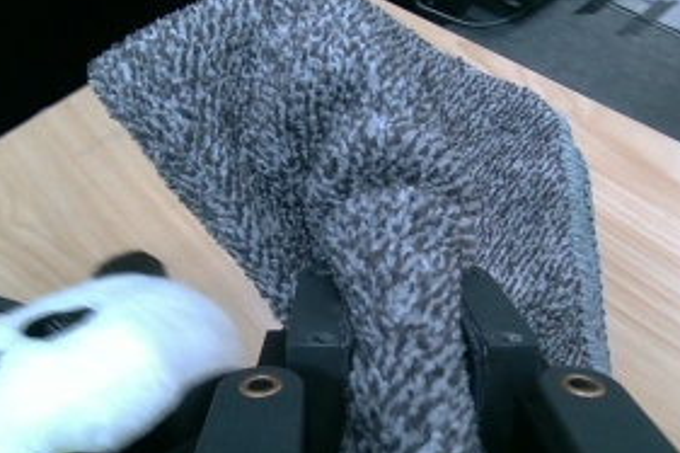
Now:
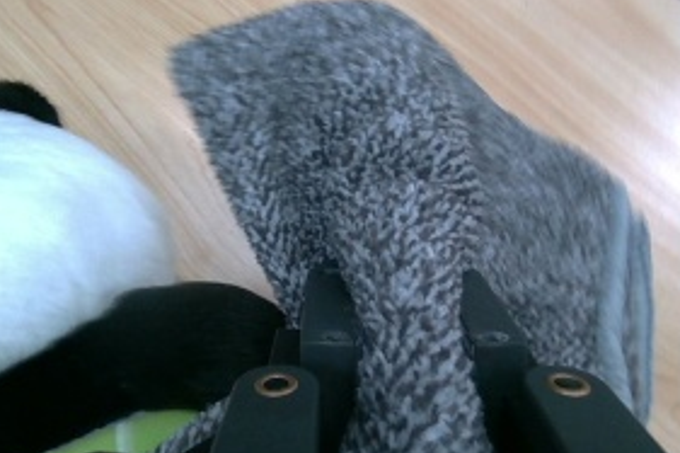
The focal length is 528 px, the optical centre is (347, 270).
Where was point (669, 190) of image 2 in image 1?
[676, 296]
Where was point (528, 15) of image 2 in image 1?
hidden
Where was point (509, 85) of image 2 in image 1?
hidden
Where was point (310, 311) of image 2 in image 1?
on the gripper
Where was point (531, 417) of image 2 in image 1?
on the gripper
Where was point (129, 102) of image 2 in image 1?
hidden
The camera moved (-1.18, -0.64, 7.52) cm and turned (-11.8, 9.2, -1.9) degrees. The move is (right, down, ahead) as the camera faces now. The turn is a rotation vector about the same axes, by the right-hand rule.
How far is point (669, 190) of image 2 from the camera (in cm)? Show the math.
Match in image 1: (676, 296)
Lens distortion: small
Corrected for the turn = (676, 296) rotated by (11.8, -9.2, 1.9) degrees = (571, 198)
Disparity in x = 571 - 669 = -98 px
Pixels from centre = 571 - 347 = 224 px
Depth = (focal length × move right - pixels from centre × move ahead) / disparity = (528 × (-1.18) - 224 × 7.52) / (-98) = (-623.04 - 1684.48) / (-98) = -2307.52 / (-98) = 23.5 cm
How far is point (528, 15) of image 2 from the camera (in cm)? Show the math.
Match in image 1: hidden, so can't triangulate
Depth ≈ 27.0 cm
